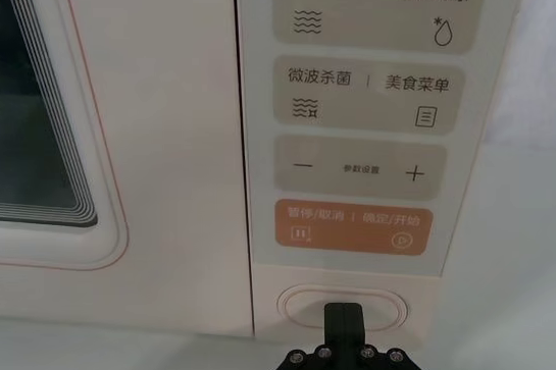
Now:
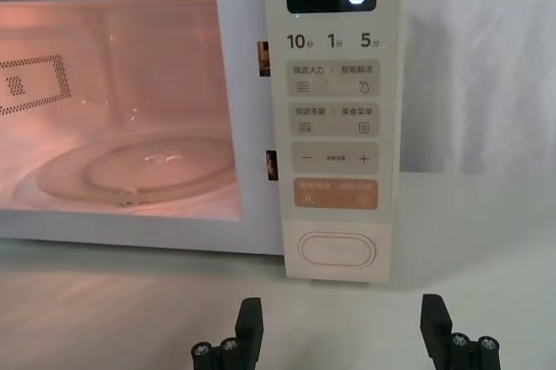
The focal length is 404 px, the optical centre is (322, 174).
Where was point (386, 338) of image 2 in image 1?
out of view
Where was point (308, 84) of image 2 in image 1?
[320, 16]
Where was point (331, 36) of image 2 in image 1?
out of view
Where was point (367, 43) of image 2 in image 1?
out of view
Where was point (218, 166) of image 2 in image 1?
hidden
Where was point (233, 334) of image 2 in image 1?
out of view
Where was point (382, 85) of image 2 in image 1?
[481, 30]
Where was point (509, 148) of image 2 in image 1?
[526, 111]
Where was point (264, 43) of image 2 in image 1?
out of view
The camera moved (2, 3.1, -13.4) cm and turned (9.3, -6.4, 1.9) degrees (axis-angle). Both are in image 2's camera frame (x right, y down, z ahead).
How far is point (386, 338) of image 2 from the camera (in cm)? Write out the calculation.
In image 1: out of view, so can't triangulate
Estimated depth ≈ 27.5 cm
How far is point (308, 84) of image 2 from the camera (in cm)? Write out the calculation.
In image 1: (320, 16)
Lens distortion: small
With the camera's turn undone = (320, 16) rotated by (-9.3, 6.4, -1.9) degrees = (360, 87)
Shift in x = 360 - 308 = 52 px
Pixels from centre = 360 - 322 = 38 px
Depth = (focal length · move right - pixels from centre · move ahead) / shift = (404 · 2 - 38 · (-13.4)) / 52 = (808 - (-509.2)) / 52 = 1317.2 / 52 = 25.3 cm
